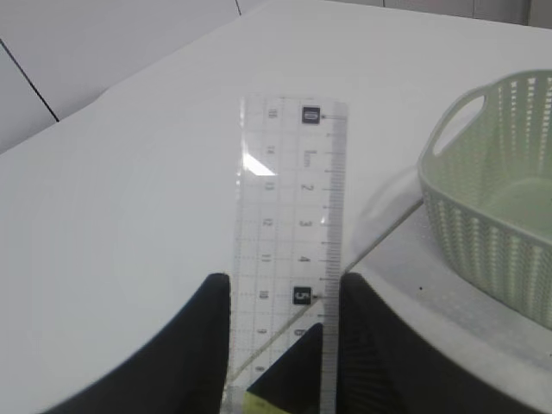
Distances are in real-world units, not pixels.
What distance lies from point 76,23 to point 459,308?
0.685 metres

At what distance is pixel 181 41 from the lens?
0.800 m

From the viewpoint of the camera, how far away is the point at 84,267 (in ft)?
1.392

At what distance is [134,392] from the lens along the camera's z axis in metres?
0.066

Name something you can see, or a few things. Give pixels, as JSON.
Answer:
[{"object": "transparent ruler", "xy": [293, 233]}]

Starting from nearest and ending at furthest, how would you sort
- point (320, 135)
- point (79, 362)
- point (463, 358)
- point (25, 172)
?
point (320, 135), point (463, 358), point (79, 362), point (25, 172)

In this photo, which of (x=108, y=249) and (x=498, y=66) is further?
(x=498, y=66)

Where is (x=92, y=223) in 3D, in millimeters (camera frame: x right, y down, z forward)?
(-203, 35, 472)

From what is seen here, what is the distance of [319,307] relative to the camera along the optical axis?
4.72 inches

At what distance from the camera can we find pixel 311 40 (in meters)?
0.675

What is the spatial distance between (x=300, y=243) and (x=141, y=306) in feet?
0.955

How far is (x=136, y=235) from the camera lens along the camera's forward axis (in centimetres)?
43.8

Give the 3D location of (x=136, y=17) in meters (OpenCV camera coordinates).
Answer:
(-0.240, -0.300, 0.734)

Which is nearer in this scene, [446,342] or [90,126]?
[446,342]

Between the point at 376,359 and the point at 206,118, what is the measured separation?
526 mm

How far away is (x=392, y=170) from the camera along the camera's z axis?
16.08 inches

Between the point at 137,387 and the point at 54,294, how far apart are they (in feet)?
1.296

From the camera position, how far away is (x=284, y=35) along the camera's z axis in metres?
0.719
